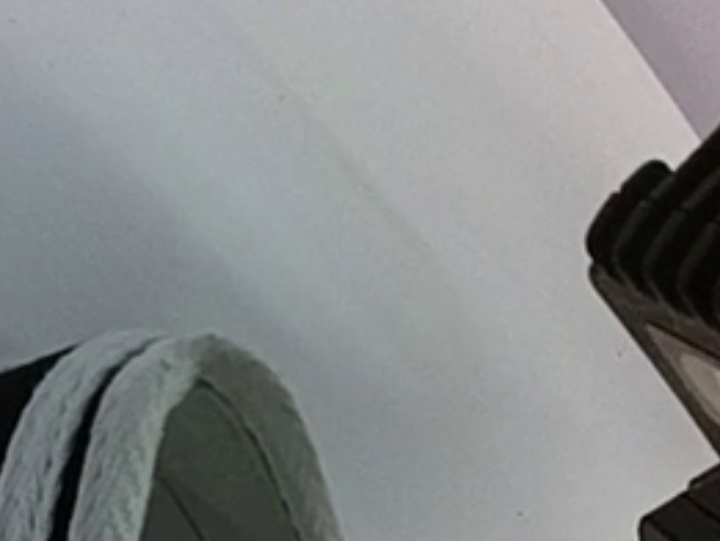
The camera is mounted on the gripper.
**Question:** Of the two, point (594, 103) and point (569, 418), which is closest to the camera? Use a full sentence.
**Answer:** Depth-wise, of point (594, 103) and point (569, 418), the nearer is point (569, 418).

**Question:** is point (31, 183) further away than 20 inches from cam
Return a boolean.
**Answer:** false

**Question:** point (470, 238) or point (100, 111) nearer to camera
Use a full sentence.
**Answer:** The nearer to the camera, of point (470, 238) and point (100, 111), is point (100, 111).

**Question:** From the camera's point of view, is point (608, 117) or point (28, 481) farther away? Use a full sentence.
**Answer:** Of the two, point (28, 481) and point (608, 117), the farther is point (608, 117).

